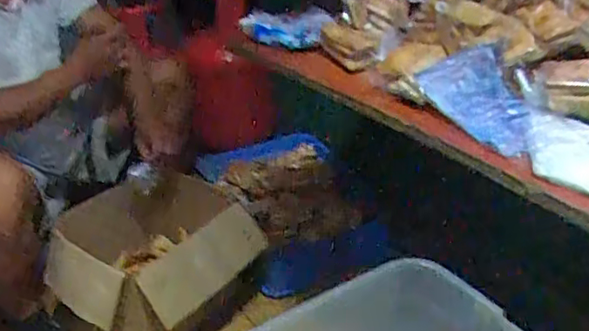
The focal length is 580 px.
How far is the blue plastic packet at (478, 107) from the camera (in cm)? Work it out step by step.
Edges: (464, 49), (514, 156)
True span ~ 12.5 cm
Span in pixels = sqrt((514 - 464)**2 + (156 - 49)**2) = 118 px
Depth = focal length * true span / span in pixels = 580 * 12.5 / 118 = 61.4 cm
